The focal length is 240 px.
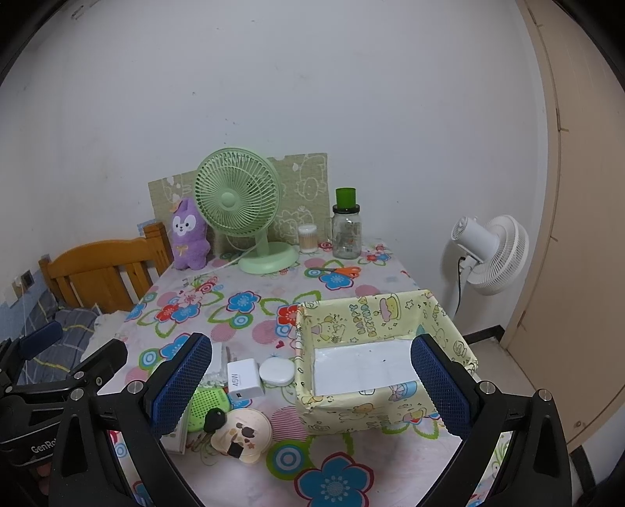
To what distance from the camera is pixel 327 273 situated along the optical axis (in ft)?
1.943

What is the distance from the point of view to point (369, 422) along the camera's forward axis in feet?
0.715

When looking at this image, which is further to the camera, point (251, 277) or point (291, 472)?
point (251, 277)

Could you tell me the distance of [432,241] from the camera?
804mm

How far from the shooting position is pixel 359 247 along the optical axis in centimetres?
64.3

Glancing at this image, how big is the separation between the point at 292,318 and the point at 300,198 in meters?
0.404

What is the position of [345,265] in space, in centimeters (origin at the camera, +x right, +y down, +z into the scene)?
(8.9, -0.4, 61.8)

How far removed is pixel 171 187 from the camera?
0.655 m

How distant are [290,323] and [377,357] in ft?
0.567

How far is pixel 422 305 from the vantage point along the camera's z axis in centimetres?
33.0

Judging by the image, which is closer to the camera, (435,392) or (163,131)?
(435,392)

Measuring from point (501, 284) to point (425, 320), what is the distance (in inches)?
18.69

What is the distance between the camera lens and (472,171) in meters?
0.681

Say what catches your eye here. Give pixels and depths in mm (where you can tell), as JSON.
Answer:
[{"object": "yellow patterned box", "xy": [375, 413], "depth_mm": 205}, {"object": "white fan", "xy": [488, 254], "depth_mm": 615}, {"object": "round white puck", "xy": [276, 371], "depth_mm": 318}, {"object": "green perforated disc", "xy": [207, 404], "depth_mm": 276}, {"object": "round mirror", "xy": [244, 433]}]

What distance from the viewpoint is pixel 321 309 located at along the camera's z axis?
32.4 centimetres

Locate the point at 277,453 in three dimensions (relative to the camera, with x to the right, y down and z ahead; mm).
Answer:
(-40, 221, 221)

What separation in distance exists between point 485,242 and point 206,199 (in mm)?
795
